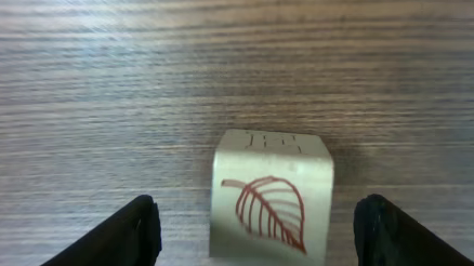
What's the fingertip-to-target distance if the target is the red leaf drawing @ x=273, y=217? 8 millimeters
